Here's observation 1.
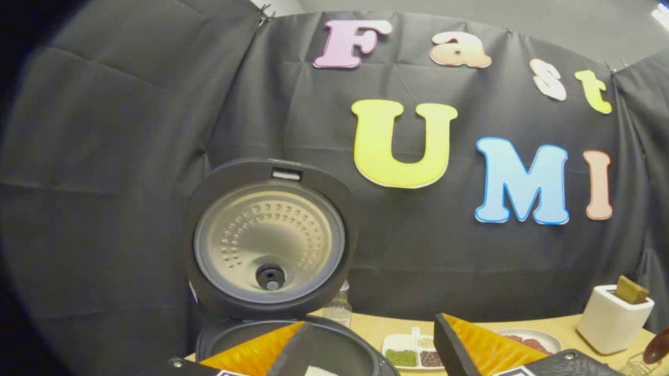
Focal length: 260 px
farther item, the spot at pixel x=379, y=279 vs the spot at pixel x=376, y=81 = the spot at pixel x=376, y=81
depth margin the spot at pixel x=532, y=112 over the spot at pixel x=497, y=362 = 24.9 in
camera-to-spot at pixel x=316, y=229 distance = 15.0 in
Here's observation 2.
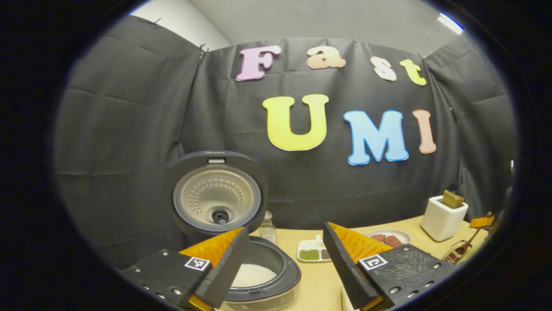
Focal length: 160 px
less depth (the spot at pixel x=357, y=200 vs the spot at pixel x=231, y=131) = the spot at pixel x=357, y=200
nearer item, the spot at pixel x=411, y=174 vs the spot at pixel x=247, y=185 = the spot at pixel x=247, y=185
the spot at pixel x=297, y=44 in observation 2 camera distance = 33.5 in
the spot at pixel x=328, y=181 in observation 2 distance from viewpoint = 30.3 in
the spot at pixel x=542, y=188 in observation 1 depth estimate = 26.2 in
